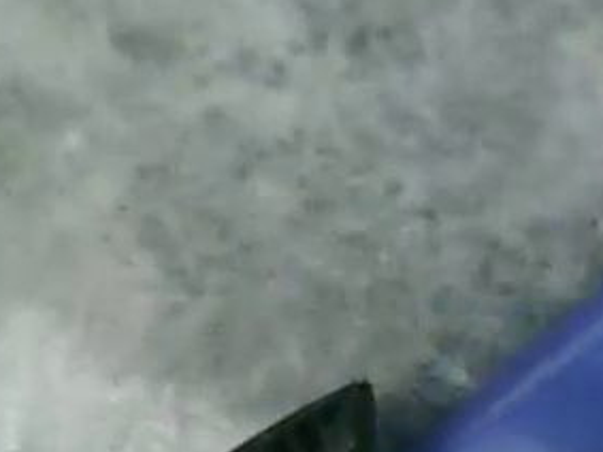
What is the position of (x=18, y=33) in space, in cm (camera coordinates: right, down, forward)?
(-3.0, -2.1, 11.1)

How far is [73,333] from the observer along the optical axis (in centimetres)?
12.4

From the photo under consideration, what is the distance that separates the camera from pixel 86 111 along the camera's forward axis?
0.111m

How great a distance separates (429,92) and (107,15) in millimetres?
35

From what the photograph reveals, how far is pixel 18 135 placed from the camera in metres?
0.114

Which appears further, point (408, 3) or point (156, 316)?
point (156, 316)

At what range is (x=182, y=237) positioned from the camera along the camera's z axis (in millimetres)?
115

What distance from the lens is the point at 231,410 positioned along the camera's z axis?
12.3 cm

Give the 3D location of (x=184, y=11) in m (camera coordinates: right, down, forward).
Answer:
(-0.012, -0.022, 0.104)

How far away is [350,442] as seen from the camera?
0.375ft

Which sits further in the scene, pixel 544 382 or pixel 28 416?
pixel 28 416

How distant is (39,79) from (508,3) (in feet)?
0.173

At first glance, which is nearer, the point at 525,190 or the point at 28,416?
the point at 525,190

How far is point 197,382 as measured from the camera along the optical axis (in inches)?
4.81

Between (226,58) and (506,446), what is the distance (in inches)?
2.17

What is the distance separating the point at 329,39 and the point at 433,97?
1.3cm

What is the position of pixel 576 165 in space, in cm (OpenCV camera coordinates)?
(2.9, -0.7, 10.1)

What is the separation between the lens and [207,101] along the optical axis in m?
0.107

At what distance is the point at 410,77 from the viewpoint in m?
0.101

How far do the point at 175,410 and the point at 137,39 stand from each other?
0.154ft
